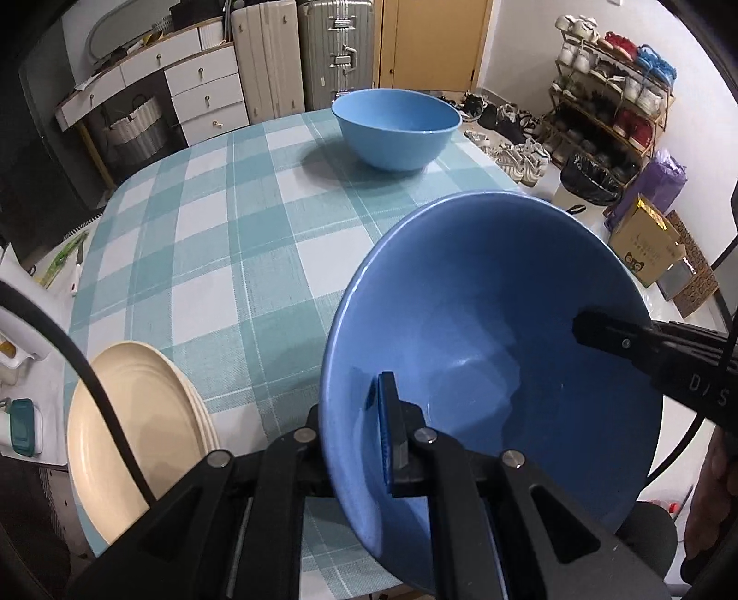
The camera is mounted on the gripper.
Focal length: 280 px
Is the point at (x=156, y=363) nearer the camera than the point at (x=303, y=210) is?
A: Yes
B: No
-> A: Yes
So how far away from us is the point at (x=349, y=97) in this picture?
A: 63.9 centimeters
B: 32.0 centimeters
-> B: 32.0 centimeters
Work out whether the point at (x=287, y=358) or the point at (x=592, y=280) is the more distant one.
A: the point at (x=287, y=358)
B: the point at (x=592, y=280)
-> A: the point at (x=287, y=358)
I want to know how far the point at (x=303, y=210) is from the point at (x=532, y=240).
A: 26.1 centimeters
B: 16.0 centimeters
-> A: 26.1 centimeters
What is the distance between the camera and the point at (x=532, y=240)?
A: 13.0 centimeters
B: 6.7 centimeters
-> A: 13.0 centimeters
